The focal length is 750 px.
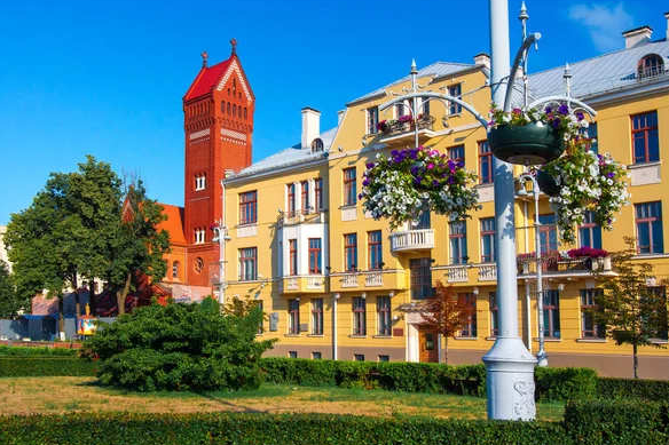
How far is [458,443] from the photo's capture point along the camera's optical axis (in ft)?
29.8

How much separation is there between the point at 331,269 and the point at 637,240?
51.1 ft

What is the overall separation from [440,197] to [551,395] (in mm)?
12628

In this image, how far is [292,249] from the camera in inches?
1596

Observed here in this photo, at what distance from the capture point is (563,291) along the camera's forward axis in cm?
2986

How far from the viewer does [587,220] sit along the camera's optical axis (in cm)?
2930

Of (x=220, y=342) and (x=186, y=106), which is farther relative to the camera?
(x=186, y=106)

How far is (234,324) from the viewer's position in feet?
80.2

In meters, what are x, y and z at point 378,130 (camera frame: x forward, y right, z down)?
(36.37, 2.13, -4.44)

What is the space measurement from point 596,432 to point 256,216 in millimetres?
35680

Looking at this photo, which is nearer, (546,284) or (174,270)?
(546,284)

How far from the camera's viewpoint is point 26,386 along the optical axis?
2537 cm

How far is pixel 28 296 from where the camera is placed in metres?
55.4

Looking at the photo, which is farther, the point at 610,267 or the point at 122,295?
the point at 122,295

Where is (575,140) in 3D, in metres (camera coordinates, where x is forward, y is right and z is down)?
(9.15, 2.94, -1.00)

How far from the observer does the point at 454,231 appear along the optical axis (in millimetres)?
33759

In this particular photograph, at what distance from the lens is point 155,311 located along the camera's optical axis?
79.6 ft

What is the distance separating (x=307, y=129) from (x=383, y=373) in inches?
954

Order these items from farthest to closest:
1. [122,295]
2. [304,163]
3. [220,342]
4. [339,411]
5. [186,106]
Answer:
1. [186,106]
2. [122,295]
3. [304,163]
4. [220,342]
5. [339,411]

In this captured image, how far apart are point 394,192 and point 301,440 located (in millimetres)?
3474

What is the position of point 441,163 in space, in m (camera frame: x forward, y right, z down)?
(10.08, 1.44, -0.80)

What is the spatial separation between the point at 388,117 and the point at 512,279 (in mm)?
28400

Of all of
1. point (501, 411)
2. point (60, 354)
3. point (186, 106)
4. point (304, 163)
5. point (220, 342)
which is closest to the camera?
point (501, 411)
